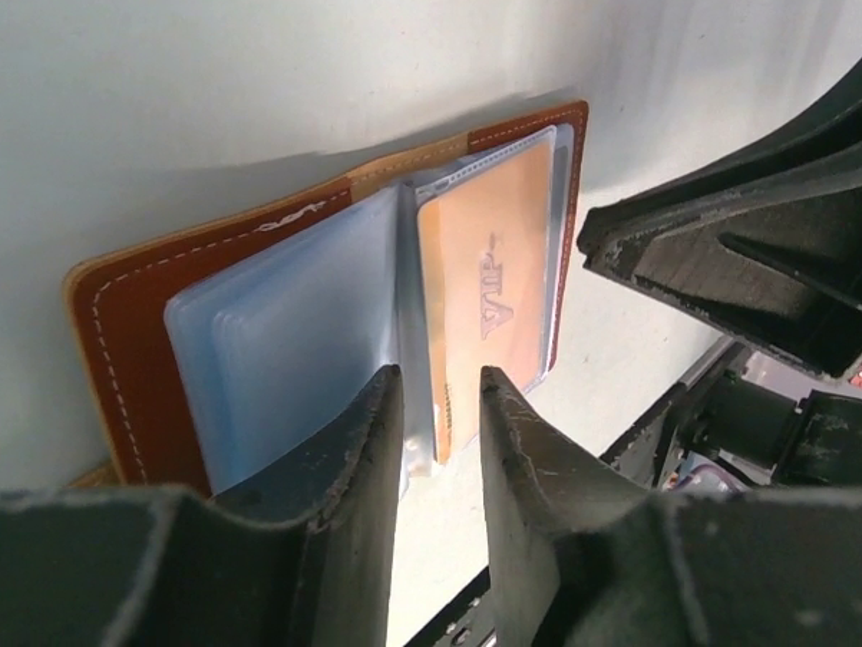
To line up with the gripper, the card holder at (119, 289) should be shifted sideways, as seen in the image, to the right.
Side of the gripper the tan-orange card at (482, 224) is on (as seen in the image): right
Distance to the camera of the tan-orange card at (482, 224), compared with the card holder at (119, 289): farther.
